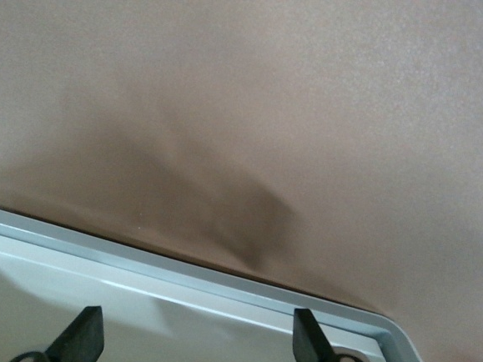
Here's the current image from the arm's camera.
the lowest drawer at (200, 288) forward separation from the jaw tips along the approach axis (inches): 0.8
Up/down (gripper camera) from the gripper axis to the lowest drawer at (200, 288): up
